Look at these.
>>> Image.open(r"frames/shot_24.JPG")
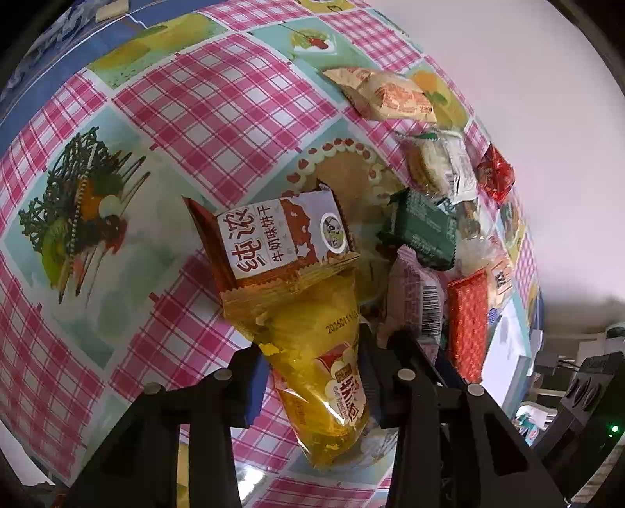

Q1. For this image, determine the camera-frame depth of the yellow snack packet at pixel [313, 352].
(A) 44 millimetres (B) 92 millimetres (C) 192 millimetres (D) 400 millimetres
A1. (B) 92 millimetres

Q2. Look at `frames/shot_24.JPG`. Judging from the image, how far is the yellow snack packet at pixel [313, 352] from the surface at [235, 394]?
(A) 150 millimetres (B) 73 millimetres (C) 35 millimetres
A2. (C) 35 millimetres

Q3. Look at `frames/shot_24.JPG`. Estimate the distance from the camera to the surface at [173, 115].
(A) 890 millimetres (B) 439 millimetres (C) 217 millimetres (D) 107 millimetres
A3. (D) 107 millimetres

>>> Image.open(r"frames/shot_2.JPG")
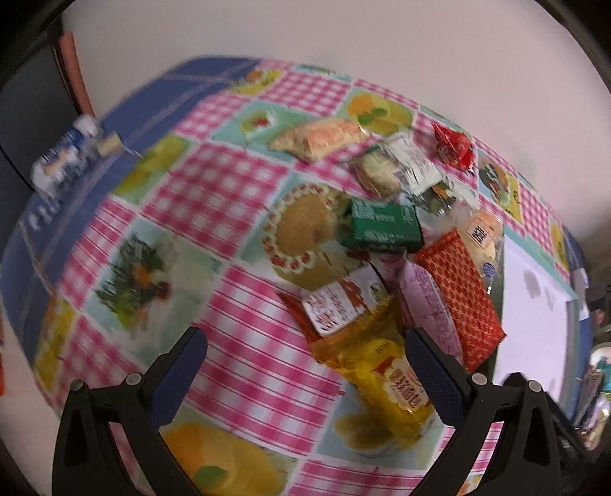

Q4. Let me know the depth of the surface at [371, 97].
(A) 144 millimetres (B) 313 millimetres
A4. (B) 313 millimetres

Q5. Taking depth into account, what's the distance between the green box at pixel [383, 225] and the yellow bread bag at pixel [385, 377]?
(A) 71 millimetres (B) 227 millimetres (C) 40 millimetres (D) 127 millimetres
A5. (D) 127 millimetres

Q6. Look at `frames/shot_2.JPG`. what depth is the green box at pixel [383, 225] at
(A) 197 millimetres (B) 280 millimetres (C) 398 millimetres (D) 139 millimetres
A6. (A) 197 millimetres

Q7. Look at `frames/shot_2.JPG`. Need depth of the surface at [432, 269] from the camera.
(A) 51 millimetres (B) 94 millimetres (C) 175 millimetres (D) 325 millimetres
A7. (C) 175 millimetres

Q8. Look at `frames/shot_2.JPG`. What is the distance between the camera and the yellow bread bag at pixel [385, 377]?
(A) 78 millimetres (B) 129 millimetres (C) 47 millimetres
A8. (B) 129 millimetres

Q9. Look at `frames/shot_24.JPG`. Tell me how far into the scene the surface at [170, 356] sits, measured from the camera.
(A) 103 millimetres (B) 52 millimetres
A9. (A) 103 millimetres

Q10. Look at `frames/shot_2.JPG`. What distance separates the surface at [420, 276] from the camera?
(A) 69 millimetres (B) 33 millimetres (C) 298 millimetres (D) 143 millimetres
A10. (D) 143 millimetres

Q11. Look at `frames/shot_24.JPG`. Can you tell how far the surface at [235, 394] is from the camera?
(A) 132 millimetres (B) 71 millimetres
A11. (B) 71 millimetres

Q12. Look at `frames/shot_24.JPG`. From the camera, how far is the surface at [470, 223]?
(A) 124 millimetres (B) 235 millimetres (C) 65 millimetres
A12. (B) 235 millimetres

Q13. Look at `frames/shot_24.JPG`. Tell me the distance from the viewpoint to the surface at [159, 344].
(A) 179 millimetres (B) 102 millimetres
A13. (B) 102 millimetres

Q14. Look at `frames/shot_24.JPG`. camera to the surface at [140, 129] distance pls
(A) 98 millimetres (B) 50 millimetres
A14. (A) 98 millimetres

